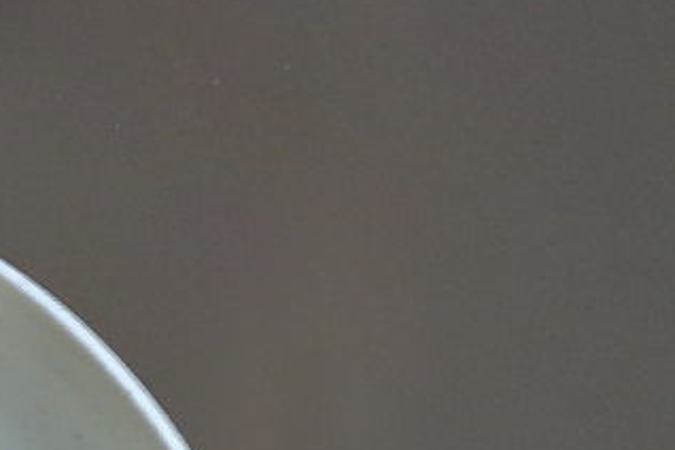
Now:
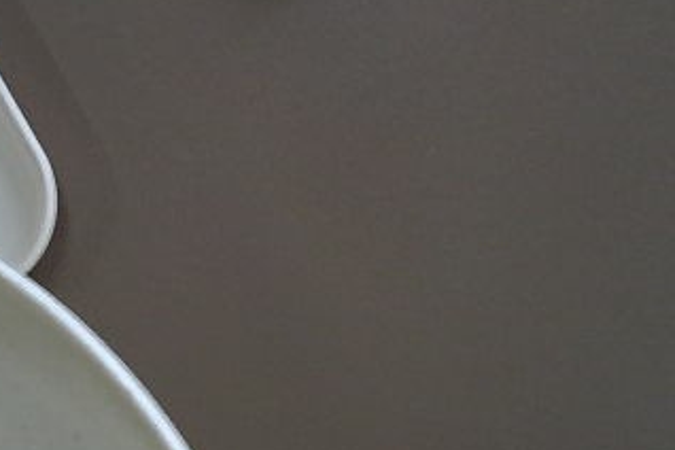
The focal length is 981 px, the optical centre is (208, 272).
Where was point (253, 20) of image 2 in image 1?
out of view
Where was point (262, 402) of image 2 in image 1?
[448, 45]
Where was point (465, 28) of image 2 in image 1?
out of view
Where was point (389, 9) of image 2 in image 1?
out of view
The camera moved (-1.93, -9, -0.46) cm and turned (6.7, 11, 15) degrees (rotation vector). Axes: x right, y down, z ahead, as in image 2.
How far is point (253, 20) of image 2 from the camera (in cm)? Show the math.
In image 1: out of view, so can't triangulate
Estimated depth ≈ 33.4 cm
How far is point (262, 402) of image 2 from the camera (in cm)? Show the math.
In image 1: (448, 45)
Lens distortion: small
Corrected for the turn = (448, 45) rotated by (-6.7, -11, -15) degrees = (205, 138)
Shift in y = 138 - 402 = -264 px
Pixels from centre = 138 - 272 = -134 px
Depth = (focal length × move down - pixels from centre × move ahead) / shift = (981 × (-9) - (-134) × (-0.46)) / (-264) = (-8829 - 61.64) / (-264) = -8890.64 / (-264) = 33.7 cm
